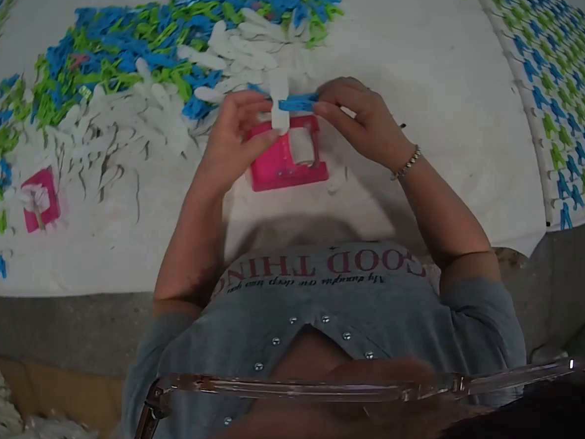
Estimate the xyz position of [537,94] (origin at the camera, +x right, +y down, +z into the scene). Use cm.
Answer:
(52.4, -25.1, 44.0)

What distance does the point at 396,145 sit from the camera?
12.76 inches

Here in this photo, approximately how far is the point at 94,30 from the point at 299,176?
0.499 metres

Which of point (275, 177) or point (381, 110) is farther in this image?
point (275, 177)

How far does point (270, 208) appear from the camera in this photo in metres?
0.457

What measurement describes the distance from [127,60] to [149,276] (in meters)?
0.387

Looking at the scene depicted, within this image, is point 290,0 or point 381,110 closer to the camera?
point 381,110

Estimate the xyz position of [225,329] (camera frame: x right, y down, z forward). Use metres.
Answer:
(-0.059, 0.099, 0.256)

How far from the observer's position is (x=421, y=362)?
204 mm

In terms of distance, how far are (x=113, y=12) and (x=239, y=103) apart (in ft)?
1.404

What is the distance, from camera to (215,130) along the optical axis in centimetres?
33.7

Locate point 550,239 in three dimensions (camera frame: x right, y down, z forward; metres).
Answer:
(1.364, 0.115, 1.164)

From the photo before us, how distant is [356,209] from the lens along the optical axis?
1.507ft

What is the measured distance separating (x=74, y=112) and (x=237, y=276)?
0.437 m

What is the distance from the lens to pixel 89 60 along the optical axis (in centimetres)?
42.7

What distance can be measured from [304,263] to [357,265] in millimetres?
54

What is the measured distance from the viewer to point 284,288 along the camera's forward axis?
0.283 meters

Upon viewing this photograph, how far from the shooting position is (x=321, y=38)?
0.465 metres

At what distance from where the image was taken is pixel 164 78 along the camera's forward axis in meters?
0.416

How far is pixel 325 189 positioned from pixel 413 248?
17.1 cm
